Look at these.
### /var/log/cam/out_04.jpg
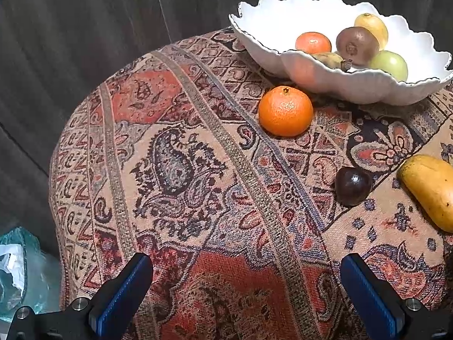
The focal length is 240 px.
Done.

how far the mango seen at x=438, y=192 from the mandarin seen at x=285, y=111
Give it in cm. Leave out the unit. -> 13.5
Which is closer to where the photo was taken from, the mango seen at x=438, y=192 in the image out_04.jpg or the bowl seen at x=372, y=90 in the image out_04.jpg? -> mango
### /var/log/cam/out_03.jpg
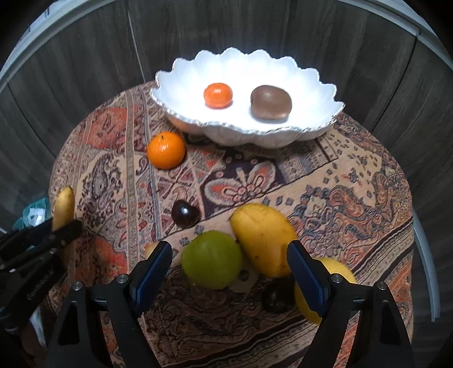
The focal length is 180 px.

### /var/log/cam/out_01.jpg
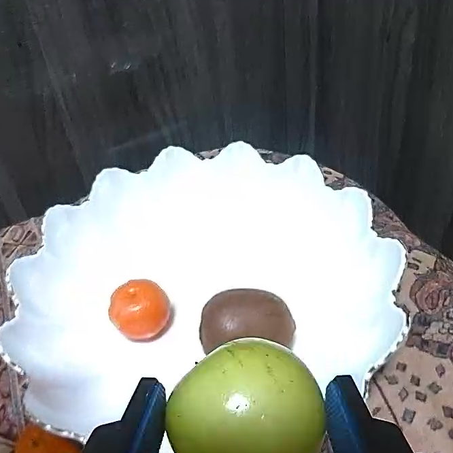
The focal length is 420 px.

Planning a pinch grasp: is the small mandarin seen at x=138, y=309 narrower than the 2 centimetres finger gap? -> no
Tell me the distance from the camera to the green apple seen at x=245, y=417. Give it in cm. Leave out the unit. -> 10.3
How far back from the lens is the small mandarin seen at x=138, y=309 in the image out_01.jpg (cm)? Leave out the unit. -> 29.3
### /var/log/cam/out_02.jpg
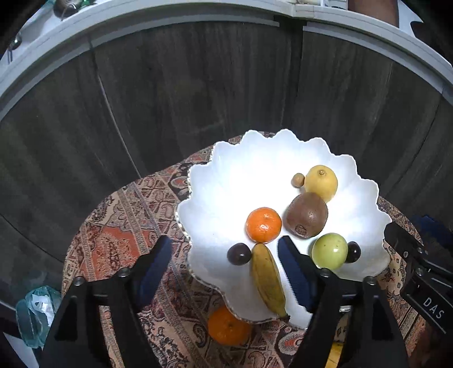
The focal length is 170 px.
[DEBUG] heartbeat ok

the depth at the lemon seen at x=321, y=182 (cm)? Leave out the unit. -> 21.2
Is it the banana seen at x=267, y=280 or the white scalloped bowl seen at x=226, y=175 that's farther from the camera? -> white scalloped bowl
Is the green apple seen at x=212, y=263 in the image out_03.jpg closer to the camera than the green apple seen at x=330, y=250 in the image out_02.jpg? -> yes
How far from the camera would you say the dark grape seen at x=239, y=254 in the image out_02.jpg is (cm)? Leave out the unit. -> 18.9
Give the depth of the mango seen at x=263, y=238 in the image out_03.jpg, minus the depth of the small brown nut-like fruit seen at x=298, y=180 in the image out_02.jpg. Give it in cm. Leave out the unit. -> -12.8
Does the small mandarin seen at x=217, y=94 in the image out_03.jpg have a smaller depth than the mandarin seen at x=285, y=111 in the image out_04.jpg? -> no
